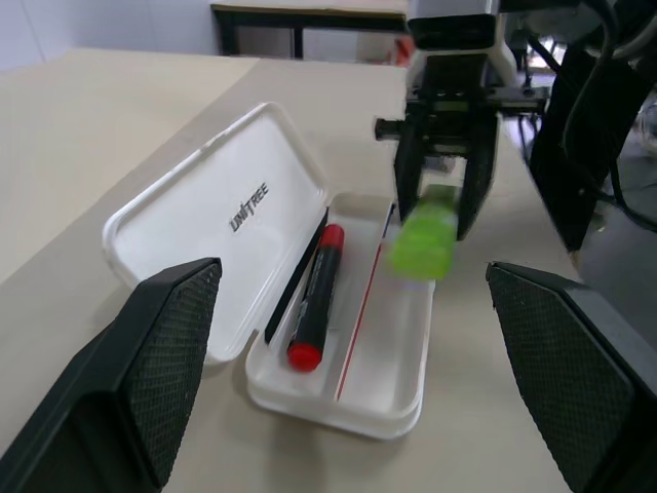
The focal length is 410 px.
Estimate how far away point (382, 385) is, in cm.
20.3
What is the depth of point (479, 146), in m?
0.228
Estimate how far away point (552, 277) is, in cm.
8.2
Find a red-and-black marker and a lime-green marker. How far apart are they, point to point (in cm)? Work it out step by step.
Red-and-black marker: at (304, 349), depth ≈ 20.5 cm
Lime-green marker: at (423, 247), depth ≈ 20.6 cm
Offset in the image plane ≈ 8.0 cm
Depth offset = 20.6 - 20.5 = 0.1 cm
Straight-line distance = √(offset in the image plane² + depth offset²) = √(8.0² + 0.1²) = 8.0 cm
